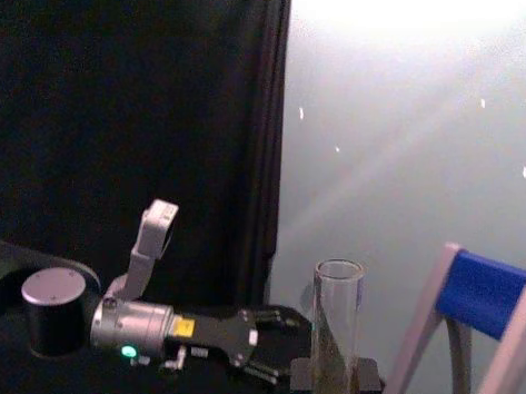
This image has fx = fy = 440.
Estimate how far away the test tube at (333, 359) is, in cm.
14.7
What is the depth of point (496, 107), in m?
0.554
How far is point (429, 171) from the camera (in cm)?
65.8
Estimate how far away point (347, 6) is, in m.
0.873
